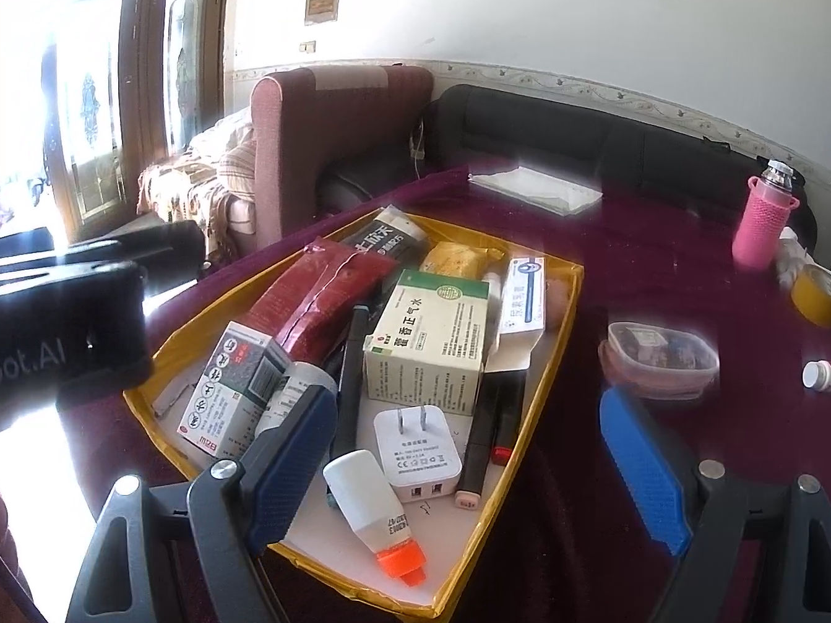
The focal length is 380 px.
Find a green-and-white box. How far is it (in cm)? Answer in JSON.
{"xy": [425, 346], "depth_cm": 22.6}
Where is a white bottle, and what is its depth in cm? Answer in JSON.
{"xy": [363, 494], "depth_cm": 14.8}
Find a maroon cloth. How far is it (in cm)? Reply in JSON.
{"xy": [570, 575], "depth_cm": 15.0}
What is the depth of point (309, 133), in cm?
123.6
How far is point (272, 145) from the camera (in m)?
1.163
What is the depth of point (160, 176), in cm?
164.8
